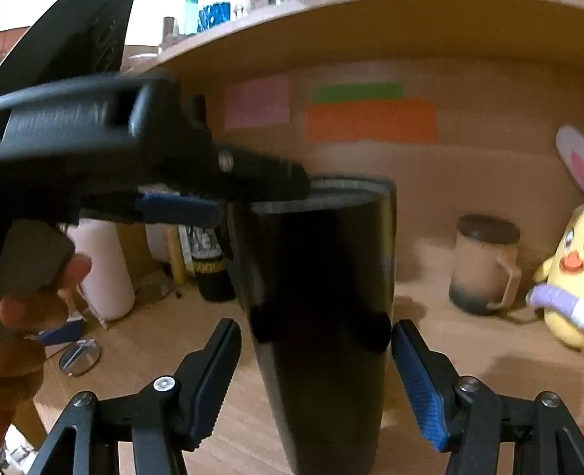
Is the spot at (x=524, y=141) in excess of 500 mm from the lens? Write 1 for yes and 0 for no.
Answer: 0
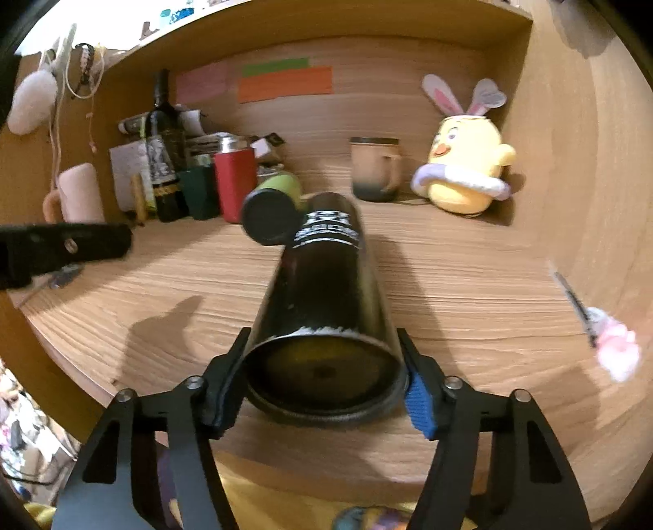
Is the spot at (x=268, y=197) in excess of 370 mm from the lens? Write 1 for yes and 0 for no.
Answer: 0
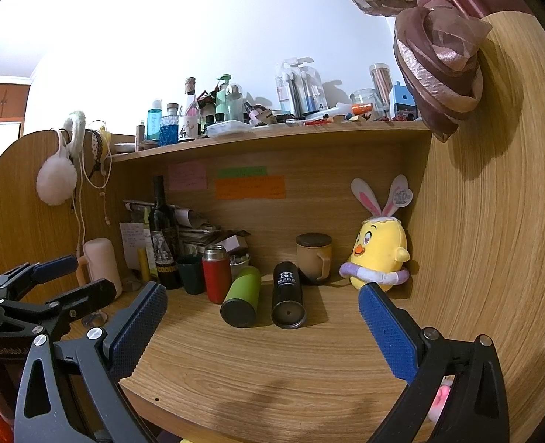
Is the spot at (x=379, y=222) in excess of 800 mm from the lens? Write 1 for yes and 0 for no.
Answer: 0
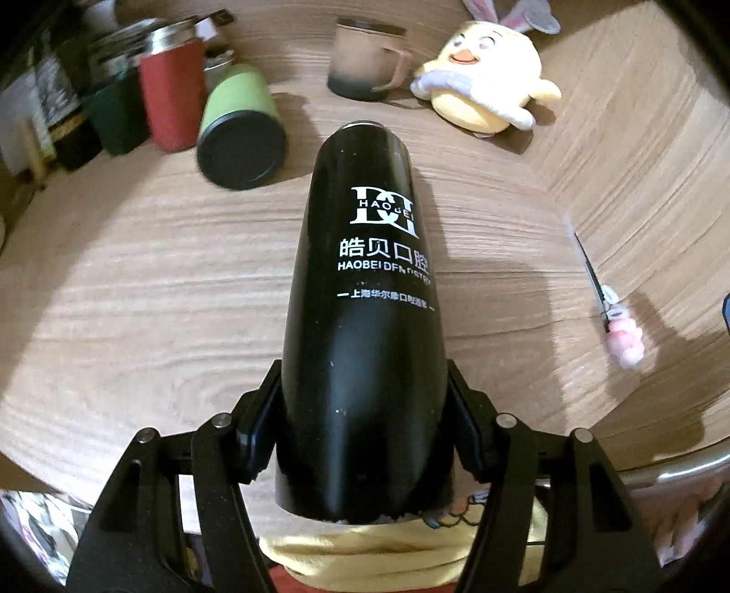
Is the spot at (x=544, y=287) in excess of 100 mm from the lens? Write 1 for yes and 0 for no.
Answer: 1
